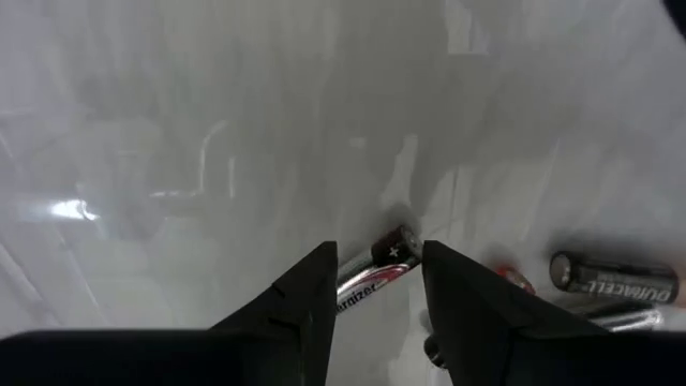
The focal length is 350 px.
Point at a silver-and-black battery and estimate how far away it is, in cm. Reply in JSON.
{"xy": [374, 272], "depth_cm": 11.7}
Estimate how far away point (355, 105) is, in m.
0.101
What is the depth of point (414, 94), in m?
0.099
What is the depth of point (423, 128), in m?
0.103
